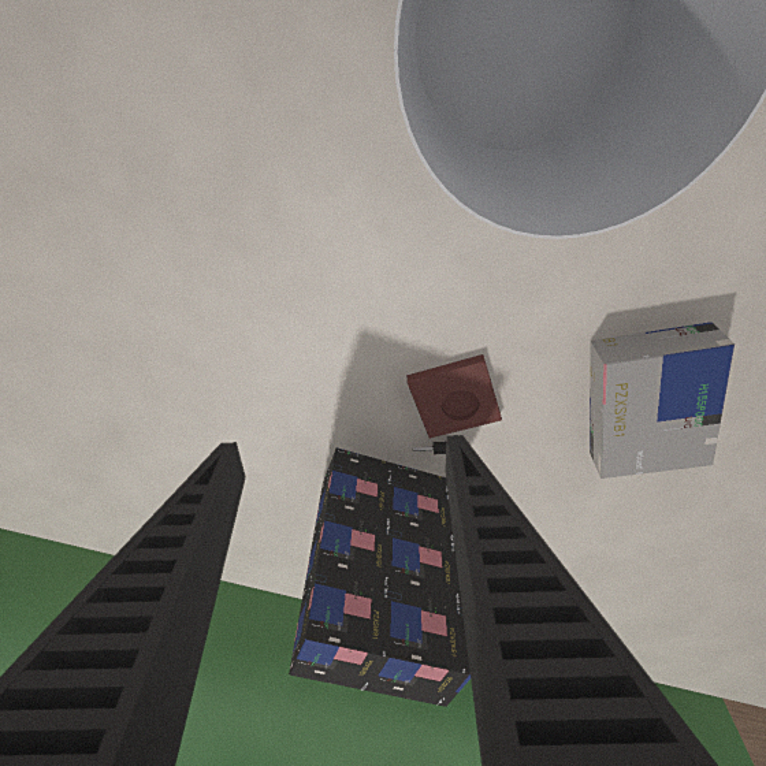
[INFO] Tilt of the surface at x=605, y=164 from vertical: 3°
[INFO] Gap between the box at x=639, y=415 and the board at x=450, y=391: 7.2 cm
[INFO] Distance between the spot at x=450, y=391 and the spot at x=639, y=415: 14.2 cm
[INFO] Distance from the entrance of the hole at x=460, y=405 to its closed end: 0.6 cm
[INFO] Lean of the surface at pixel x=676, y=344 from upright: 0°
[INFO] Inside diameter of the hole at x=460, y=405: 3.1 cm
